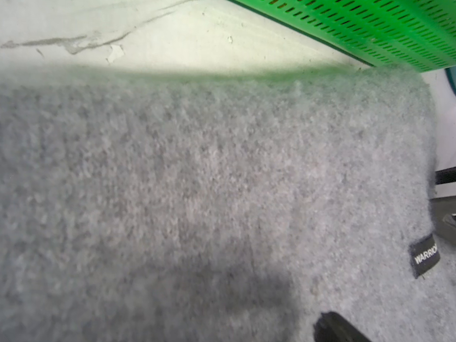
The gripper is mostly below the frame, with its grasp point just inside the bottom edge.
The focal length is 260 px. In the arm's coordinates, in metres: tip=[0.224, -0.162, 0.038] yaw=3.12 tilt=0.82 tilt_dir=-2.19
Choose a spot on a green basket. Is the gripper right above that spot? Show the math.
Green basket: pixel (422, 8)
Where the gripper would land: (191, 321)
Error right in the image ≈ 0.131 m
Error up in the image ≈ 0.152 m
Image right, in the arm's axes = (cos(yaw), sin(yaw)) = (cos(3.12), sin(3.12)) = (-1.000, 0.022)
Image up, in the arm's axes = (-sin(yaw), cos(yaw)) = (-0.022, -1.000)
Move = error right × image right + error up × image up = 0.131 × (-1.000, 0.022) + 0.152 × (-0.022, -1.000) = (-0.134, -0.149) m
New position = tip + move = (0.224, -0.162) + (-0.134, -0.149) = (0.090, -0.311) m
Length of the move = √((-0.134)² + (-0.149)²) = 0.200 m
Lined up (within 0.02 m)? 0.200 ≥ 0.02, so no
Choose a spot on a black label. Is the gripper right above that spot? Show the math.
Black label: pixel (424, 253)
Where the gripper would land: (191, 321)
Error right in the image ≈ 0.179 m
Error up in the image ≈ 0.016 m
Image right, in the arm's axes = (cos(yaw), sin(yaw)) = (cos(3.12), sin(3.12)) = (-1.000, 0.022)
Image up, in the arm's axes = (-sin(yaw), cos(yaw)) = (-0.022, -1.000)
Move = error right × image right + error up × image up = 0.179 × (-1.000, 0.022) + 0.016 × (-0.022, -1.000) = (-0.179, -0.012) m
New position = tip + move = (0.224, -0.162) + (-0.179, -0.012) = (0.045, -0.174) m
Length of the move = √((-0.179)² + (-0.012)²) = 0.179 m
Lined up (within 0.02 m)? 0.179 ≥ 0.02, so no
